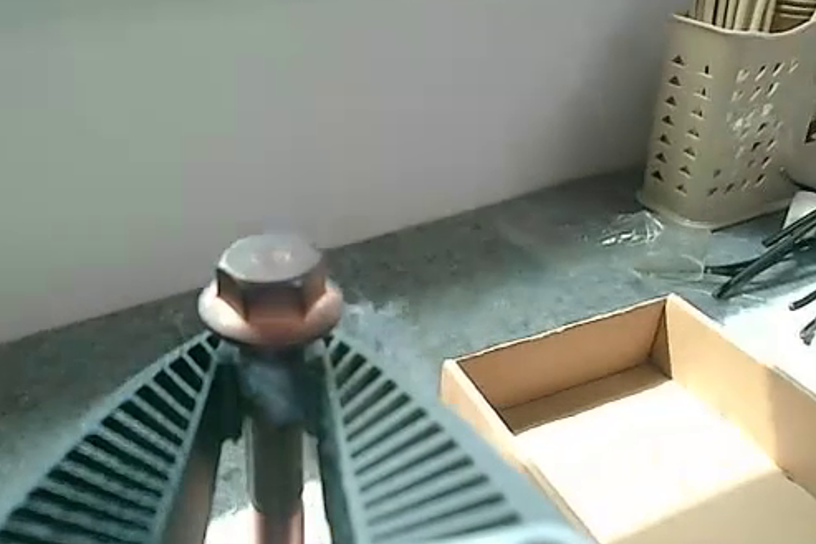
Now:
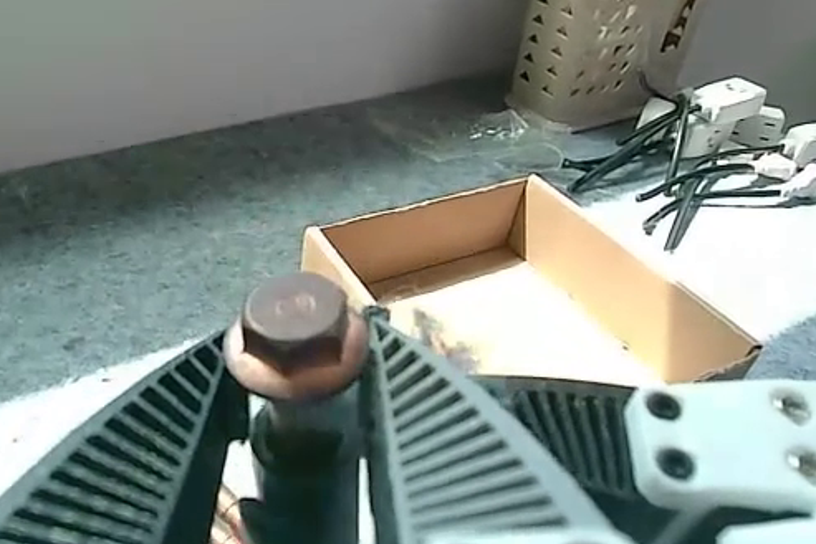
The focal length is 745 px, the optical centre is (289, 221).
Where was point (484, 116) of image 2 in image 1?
[617, 217]
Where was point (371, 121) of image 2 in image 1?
[502, 227]
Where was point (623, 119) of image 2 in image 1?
[769, 213]
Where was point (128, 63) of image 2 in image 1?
[267, 194]
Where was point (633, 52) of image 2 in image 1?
[773, 146]
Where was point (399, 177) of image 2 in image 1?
[533, 287]
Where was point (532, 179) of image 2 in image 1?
[671, 298]
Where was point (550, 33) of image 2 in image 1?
[681, 134]
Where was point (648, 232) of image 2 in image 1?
[806, 341]
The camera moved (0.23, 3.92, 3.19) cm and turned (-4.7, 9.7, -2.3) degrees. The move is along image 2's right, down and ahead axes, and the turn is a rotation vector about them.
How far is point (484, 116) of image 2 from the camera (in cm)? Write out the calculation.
Match in image 1: (617, 217)
Lens distortion: small
With the camera's turn undone = (617, 217) rotated by (4.7, -9.7, 2.3) degrees = (477, 168)
Parallax in y = 168 - 116 = 52 px
Pixels from centre = 168 - 221 = -53 px
Depth = (focal length * move down - pixels from centre * move ahead) / parallax = (745 * 3.92 - (-53) * 3.19) / 52 = (2920.4 - (-169.07)) / 52 = 3089.47 / 52 = 59.4 cm
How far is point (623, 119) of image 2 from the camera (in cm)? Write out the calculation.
Match in image 1: (769, 213)
Lens distortion: small
With the camera's turn undone = (769, 213) rotated by (4.7, -9.7, 2.3) degrees = (609, 170)
Parallax in y = 170 - 119 = 51 px
Pixels from centre = 170 - 221 = -51 px
Depth = (focal length * move down - pixels from centre * move ahead) / parallax = (745 * 3.92 - (-51) * 3.19) / 51 = (2920.4 - (-162.69)) / 51 = 3083.09 / 51 = 60.5 cm
